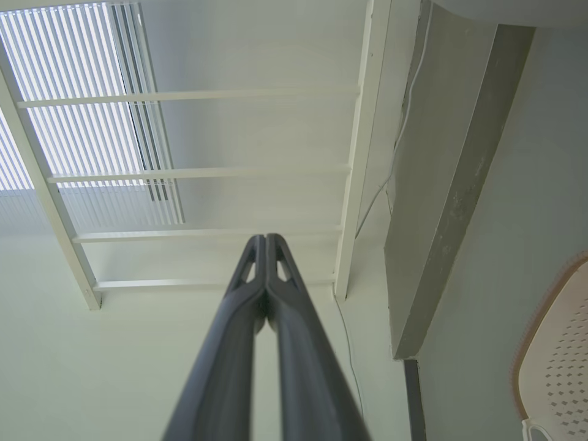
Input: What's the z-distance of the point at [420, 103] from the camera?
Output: ~0.817 m.
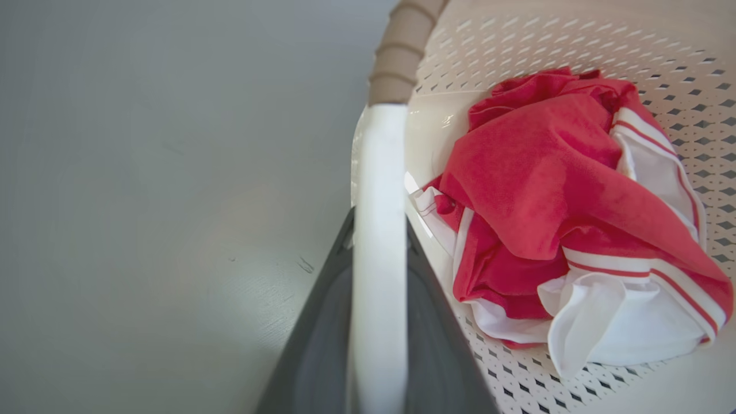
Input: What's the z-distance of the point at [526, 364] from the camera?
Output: ~0.172 m.
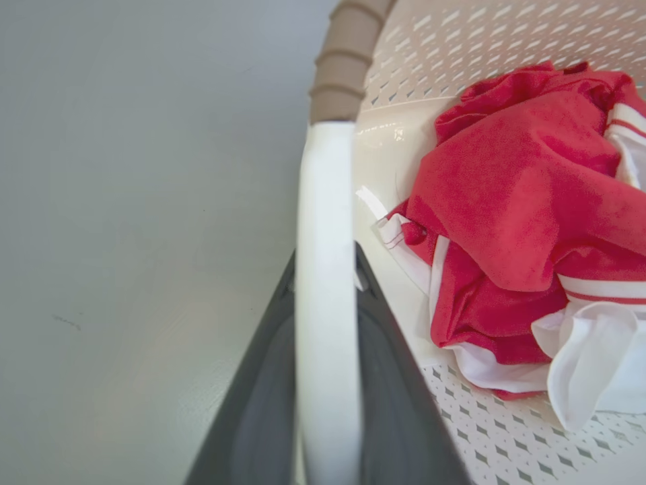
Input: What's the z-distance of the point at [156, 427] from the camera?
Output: ~0.221 m.
